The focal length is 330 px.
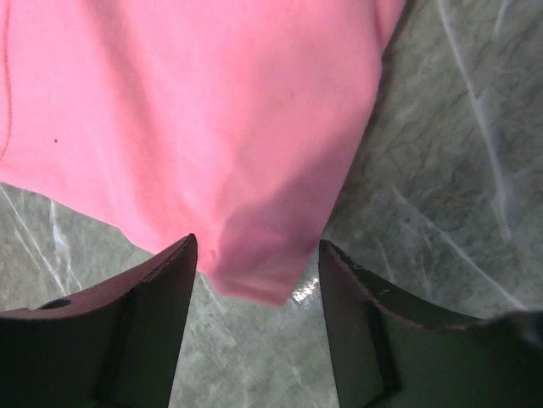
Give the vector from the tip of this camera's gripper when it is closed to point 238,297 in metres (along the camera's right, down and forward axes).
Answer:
(-0.010, 0.029, 0.022)

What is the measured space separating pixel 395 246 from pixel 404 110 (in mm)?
60

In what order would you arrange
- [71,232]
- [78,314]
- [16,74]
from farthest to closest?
[71,232]
[16,74]
[78,314]

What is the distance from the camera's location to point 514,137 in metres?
0.12

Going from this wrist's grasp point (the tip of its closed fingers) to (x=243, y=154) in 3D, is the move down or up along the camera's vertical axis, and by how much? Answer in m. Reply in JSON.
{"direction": "up", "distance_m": 0.041}

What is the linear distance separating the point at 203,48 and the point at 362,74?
0.234ft

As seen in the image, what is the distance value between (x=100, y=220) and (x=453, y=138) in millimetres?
194

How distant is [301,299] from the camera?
175 millimetres

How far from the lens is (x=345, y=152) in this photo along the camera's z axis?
136mm

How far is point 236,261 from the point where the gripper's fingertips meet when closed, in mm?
17

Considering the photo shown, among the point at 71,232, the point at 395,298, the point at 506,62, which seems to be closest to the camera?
the point at 395,298

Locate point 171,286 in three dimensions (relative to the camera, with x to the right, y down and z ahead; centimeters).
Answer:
(-3.3, 2.6, 11.0)

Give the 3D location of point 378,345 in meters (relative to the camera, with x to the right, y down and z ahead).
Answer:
(0.021, 0.027, 0.065)

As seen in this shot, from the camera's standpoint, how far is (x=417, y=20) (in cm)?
12.5

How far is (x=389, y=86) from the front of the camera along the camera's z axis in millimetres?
134

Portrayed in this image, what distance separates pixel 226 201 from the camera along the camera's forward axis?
0.16 metres

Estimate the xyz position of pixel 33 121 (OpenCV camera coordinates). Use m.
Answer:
(-0.146, -0.052, 0.202)

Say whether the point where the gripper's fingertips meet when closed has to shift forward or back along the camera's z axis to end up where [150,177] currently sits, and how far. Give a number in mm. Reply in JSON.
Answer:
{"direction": "forward", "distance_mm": 19}

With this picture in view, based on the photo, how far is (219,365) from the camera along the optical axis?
0.21 metres

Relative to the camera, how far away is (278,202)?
0.482ft

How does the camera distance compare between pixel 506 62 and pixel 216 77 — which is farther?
pixel 216 77

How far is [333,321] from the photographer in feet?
0.37

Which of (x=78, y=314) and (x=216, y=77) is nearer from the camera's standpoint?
(x=78, y=314)

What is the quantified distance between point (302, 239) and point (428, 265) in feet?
0.19

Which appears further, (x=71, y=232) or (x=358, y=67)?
(x=71, y=232)

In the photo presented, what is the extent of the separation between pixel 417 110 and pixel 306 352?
13.5cm

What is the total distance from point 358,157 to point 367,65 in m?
0.04
